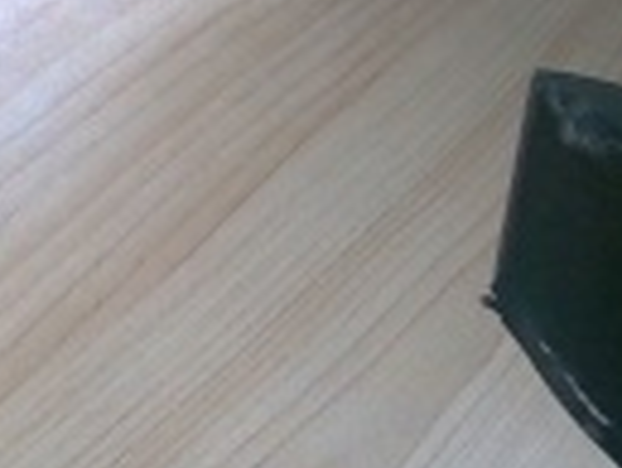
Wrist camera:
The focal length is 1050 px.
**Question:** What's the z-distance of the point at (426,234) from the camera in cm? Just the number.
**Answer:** 27.2

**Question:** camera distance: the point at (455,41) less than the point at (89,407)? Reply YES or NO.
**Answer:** NO

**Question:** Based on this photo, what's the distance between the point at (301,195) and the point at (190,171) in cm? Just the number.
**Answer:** 2.8

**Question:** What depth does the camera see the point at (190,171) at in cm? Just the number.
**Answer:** 24.5

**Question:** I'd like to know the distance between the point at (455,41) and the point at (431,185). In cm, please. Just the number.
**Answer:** 4.5

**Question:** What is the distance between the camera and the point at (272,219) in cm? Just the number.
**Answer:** 25.2

